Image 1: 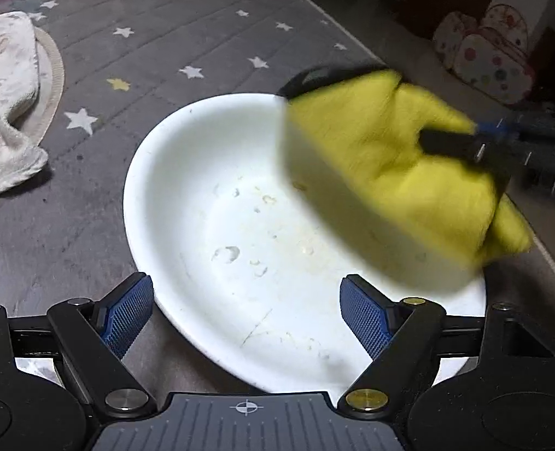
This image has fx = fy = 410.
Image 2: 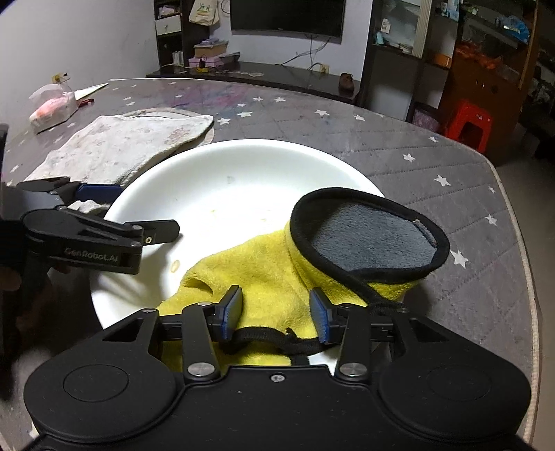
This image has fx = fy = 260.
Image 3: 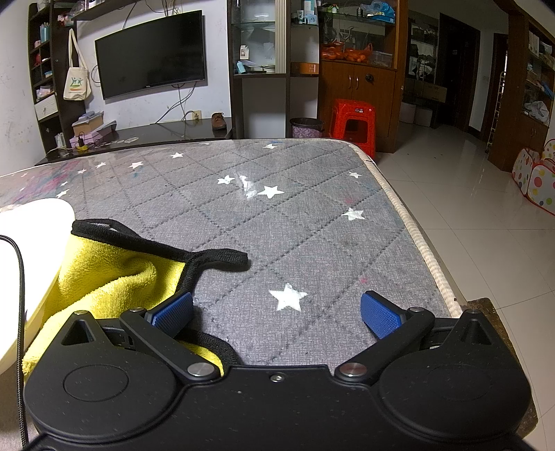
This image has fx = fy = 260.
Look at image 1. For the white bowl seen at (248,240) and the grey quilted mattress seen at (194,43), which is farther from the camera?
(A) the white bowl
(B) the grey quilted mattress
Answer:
(B) the grey quilted mattress
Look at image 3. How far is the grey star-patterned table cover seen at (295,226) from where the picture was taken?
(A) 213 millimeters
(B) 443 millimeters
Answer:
(A) 213 millimeters
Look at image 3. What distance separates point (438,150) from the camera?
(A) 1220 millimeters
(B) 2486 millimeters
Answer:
(B) 2486 millimeters
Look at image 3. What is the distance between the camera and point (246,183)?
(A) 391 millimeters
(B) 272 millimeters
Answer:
(B) 272 millimeters
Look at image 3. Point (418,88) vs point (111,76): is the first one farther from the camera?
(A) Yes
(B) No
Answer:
(A) Yes
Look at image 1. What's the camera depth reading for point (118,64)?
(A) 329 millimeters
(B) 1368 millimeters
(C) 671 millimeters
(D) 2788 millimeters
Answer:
(A) 329 millimeters
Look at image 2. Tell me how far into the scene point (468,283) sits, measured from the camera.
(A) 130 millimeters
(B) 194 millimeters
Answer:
(B) 194 millimeters
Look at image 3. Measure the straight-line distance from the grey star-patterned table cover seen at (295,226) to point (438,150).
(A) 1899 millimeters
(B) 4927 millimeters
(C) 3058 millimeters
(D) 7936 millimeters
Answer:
(C) 3058 millimeters
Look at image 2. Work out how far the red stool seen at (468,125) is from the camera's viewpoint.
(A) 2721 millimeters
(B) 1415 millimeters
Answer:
(B) 1415 millimeters
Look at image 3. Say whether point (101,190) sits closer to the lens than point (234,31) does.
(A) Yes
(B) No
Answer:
(A) Yes
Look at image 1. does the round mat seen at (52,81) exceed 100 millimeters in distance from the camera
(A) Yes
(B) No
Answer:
(A) Yes
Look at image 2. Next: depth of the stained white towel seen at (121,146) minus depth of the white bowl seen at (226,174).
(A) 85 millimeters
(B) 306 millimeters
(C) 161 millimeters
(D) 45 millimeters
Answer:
(A) 85 millimeters
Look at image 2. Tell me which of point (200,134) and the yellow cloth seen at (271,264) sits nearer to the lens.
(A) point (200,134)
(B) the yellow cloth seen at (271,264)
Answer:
(B) the yellow cloth seen at (271,264)
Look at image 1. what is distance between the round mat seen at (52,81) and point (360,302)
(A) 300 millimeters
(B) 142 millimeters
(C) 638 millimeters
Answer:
(A) 300 millimeters
